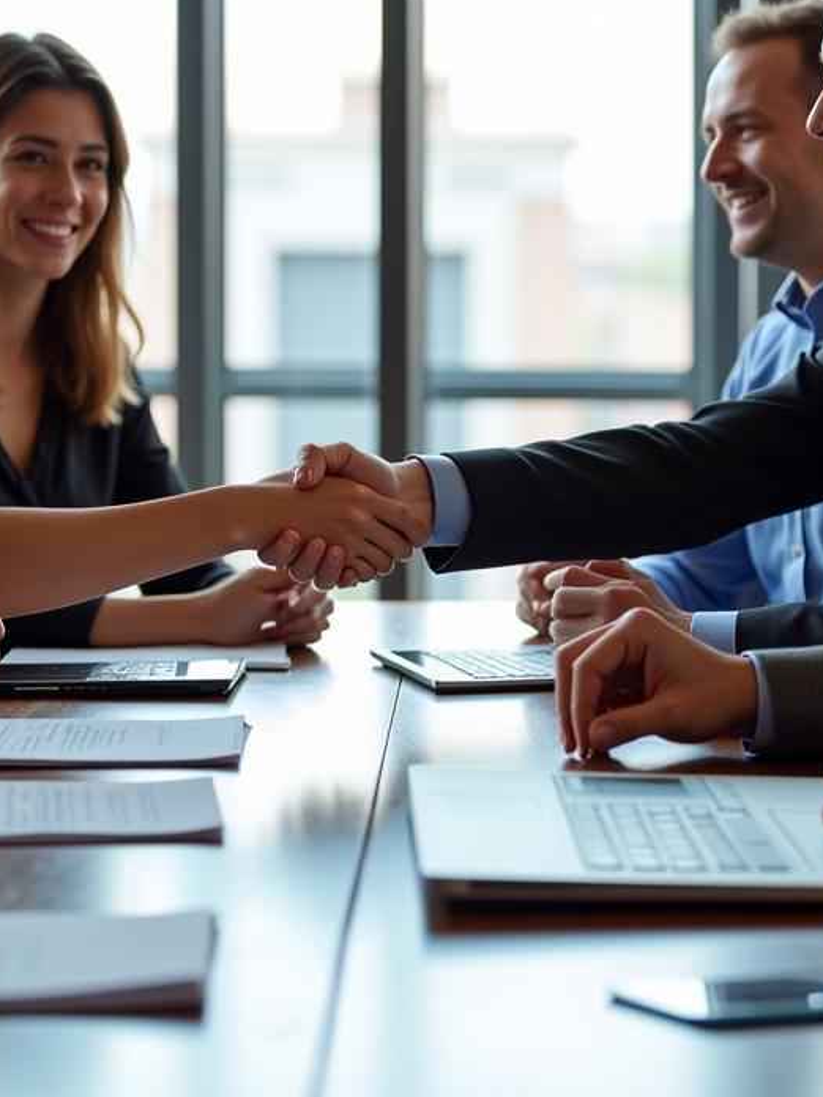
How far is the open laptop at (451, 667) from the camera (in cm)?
199.7
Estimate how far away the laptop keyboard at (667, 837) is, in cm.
124.9
